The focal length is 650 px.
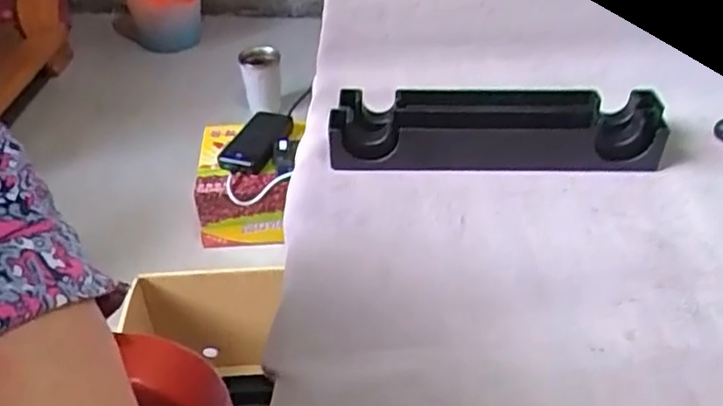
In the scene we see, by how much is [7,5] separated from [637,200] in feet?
5.171

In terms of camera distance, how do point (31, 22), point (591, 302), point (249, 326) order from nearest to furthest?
1. point (591, 302)
2. point (249, 326)
3. point (31, 22)

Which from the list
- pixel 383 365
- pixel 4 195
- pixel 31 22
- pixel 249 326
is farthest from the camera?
pixel 31 22

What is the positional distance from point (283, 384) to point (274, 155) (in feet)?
2.863

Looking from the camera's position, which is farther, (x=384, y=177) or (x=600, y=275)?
(x=384, y=177)

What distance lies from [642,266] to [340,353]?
0.165 meters

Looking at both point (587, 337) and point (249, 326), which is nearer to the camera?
point (587, 337)

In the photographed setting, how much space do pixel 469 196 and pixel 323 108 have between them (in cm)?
14.3

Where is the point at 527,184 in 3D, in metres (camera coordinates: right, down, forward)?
(0.100, -0.011, 0.393)

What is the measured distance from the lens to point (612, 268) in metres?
0.329

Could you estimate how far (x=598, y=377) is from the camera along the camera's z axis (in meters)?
0.276

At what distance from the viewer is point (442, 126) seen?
1.294 ft

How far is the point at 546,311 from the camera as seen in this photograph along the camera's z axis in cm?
30.3

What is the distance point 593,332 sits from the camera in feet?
0.964

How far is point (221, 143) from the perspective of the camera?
1.231m

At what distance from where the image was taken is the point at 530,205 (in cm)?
37.3

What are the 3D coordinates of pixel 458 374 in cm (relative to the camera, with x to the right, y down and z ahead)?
(4.0, 7.1, 27.2)

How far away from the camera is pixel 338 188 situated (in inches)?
15.28

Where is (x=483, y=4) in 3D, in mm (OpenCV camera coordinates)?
(120, -195, 643)

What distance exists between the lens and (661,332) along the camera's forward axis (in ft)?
0.978

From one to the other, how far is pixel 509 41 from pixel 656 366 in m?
0.338

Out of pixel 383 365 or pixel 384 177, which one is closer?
pixel 383 365

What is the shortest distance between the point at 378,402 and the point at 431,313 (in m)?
0.051
